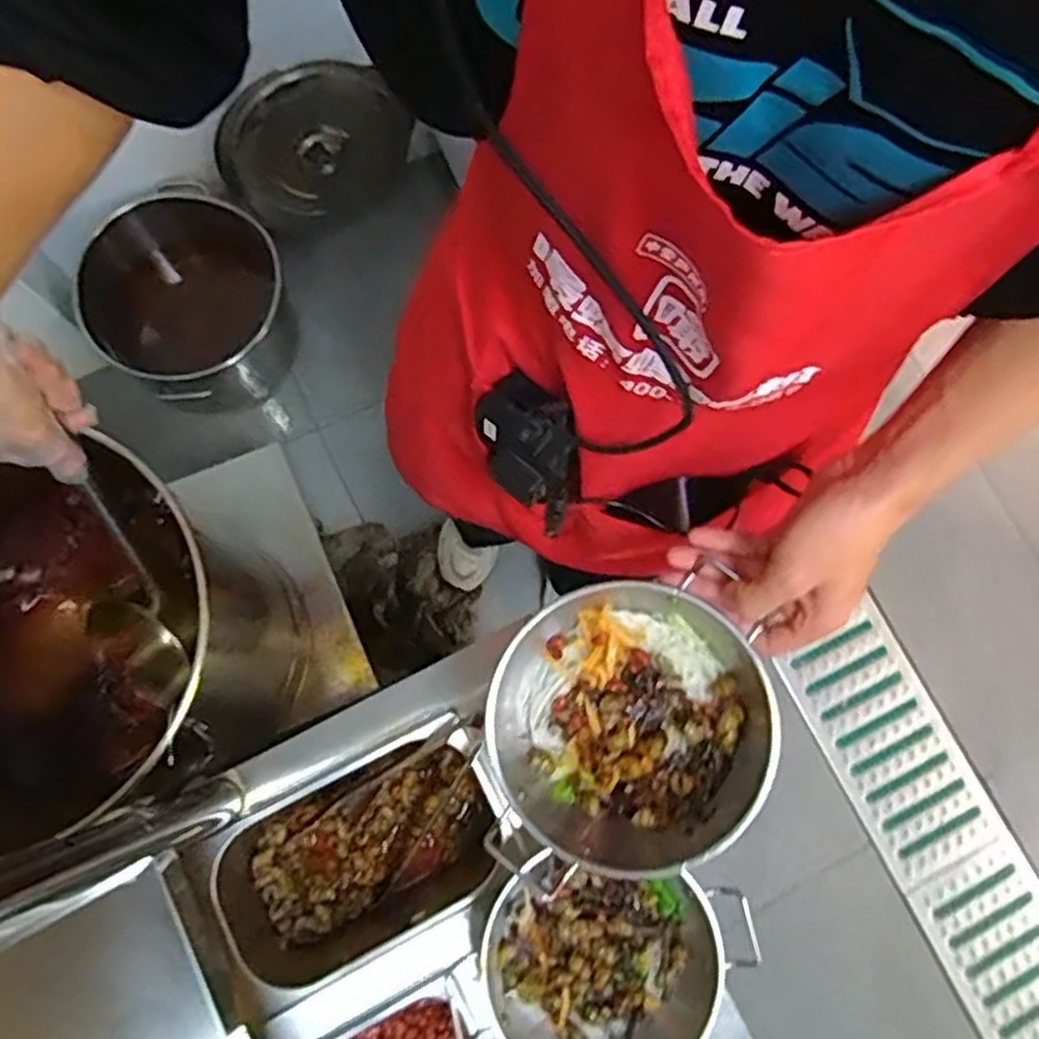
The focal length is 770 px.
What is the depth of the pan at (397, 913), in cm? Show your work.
Edge pixels: (229, 952), (503, 806)
Physical size: about 27.9 cm
Size in the image = sqrt((503 - 229)^2 + (952 - 806)^2) = 310 px
Depth = focal length * physical size / size in the image = 770 * 27.9 / 310 = 69.3 cm
